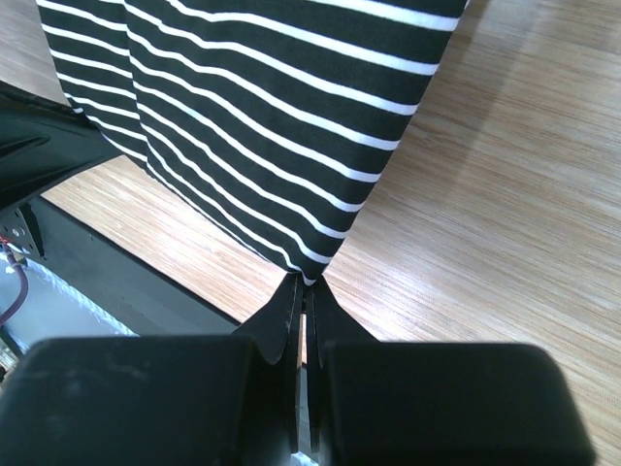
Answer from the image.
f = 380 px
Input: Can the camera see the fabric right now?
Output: Yes
